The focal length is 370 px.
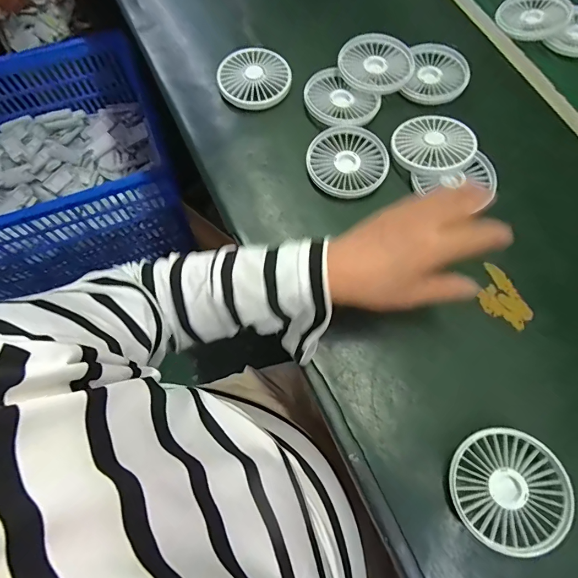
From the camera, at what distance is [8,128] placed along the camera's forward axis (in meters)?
0.999

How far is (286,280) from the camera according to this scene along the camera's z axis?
28.7 centimetres

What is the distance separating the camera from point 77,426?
172 mm

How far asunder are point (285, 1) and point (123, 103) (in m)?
0.741

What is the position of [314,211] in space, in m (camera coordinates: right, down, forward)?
(0.028, -0.085, 0.410)

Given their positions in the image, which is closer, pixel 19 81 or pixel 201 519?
pixel 201 519

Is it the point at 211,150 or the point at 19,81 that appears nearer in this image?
the point at 211,150

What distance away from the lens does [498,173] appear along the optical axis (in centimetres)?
41.5

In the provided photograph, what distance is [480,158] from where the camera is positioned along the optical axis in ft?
1.355

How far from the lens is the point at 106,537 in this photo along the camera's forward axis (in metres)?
0.153

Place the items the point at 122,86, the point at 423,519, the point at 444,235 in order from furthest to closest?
the point at 122,86 → the point at 423,519 → the point at 444,235

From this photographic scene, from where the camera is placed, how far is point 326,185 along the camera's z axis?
16.11 inches

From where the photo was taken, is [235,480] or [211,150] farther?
[211,150]

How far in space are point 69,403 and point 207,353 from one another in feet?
3.056

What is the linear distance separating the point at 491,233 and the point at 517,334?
4.82 inches

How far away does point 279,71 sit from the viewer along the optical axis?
17.74 inches

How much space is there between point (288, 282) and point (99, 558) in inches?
7.59

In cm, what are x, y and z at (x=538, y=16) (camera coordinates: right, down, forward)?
(32.7, -35.7, 49.2)

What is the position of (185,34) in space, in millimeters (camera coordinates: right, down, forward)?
(-136, -334, 494)

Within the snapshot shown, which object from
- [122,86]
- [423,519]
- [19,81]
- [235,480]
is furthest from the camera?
[122,86]

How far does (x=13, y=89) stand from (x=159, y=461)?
1.163 meters

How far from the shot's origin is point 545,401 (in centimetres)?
33.3

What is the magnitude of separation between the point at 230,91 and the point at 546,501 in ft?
1.670
